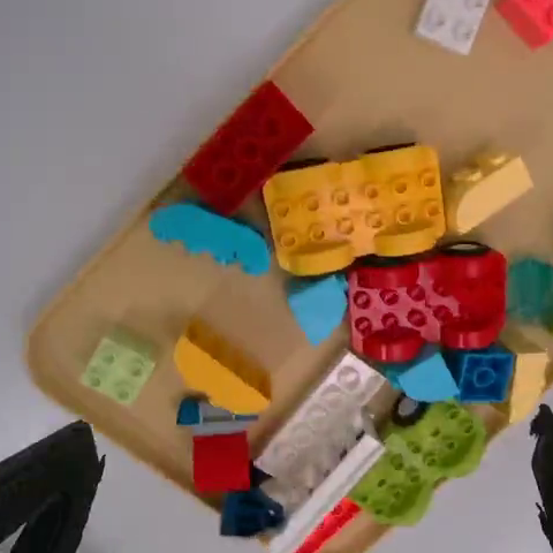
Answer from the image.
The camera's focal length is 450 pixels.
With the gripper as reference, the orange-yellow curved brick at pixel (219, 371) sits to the left.
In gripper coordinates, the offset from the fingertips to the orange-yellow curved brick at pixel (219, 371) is 5 centimetres left, 8 centimetres down and 13 centimetres forward.
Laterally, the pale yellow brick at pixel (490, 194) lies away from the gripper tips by 9 centimetres right.
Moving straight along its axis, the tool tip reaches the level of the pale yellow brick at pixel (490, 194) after 17 centimetres.
